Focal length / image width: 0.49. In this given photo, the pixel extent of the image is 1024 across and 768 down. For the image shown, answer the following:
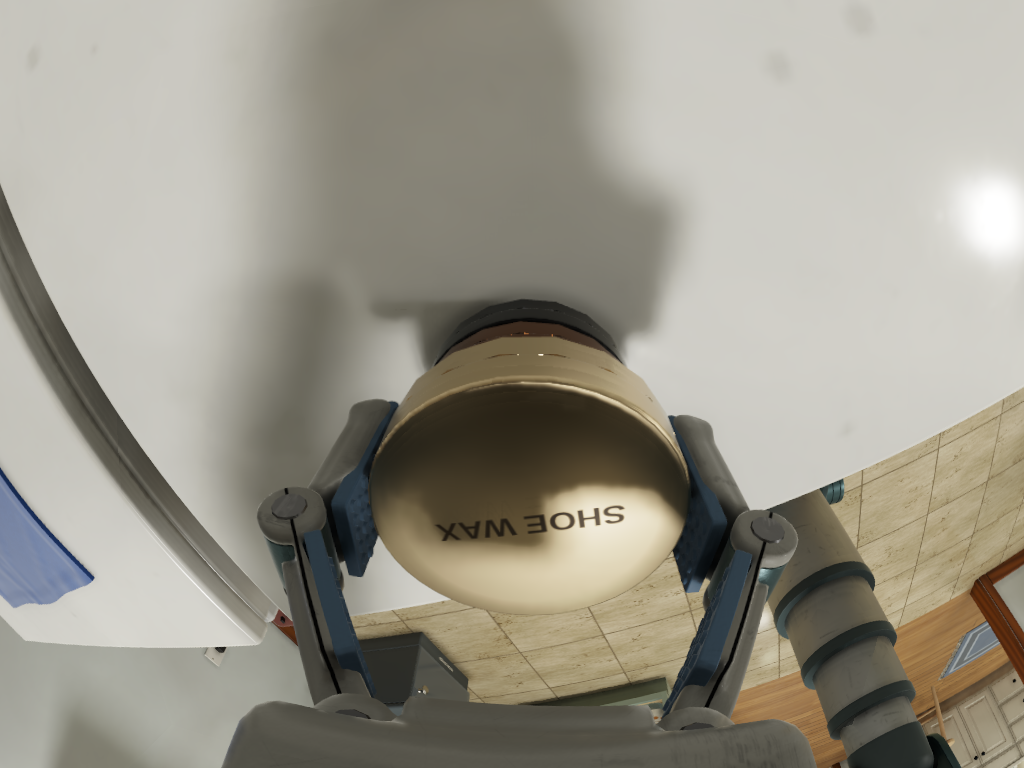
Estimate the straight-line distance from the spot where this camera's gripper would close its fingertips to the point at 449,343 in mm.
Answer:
53

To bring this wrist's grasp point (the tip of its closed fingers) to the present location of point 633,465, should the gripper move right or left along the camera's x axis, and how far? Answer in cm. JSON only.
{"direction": "right", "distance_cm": 2.1}

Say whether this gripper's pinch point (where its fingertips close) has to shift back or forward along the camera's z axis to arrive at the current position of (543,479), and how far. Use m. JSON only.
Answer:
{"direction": "back", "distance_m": 0.028}

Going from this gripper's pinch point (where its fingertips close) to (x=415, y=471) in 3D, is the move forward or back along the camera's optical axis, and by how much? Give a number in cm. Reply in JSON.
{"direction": "back", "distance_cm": 2.8}

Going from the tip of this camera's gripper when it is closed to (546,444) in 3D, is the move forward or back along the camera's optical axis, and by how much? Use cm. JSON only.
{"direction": "back", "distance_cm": 3.3}

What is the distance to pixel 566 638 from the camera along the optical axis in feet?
5.34

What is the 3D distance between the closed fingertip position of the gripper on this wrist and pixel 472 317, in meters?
0.06

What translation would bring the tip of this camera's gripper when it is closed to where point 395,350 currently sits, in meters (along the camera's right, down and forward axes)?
(-0.049, -0.034, 0.051)

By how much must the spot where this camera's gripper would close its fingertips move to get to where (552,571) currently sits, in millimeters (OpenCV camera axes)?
(5, 26, -14)

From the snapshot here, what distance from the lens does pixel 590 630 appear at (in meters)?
1.60

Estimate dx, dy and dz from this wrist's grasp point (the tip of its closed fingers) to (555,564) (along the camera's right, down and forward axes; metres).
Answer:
(0.006, 0.024, -0.015)

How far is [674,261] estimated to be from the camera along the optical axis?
165 millimetres

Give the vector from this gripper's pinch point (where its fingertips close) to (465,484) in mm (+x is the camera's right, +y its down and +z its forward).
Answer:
(-15, 1, -27)

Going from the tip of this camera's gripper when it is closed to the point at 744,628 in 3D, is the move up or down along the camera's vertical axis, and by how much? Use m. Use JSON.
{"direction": "down", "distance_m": 0.024}

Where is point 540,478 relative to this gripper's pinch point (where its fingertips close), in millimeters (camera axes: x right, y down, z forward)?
(1, -1, -28)

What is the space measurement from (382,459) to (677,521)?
6.9 centimetres

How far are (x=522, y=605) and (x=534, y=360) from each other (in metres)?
0.07

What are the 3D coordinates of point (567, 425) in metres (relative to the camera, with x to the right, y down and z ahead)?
(0.011, 0.008, 0.099)

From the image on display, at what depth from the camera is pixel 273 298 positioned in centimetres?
17.7

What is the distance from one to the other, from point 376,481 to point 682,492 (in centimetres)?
6.9
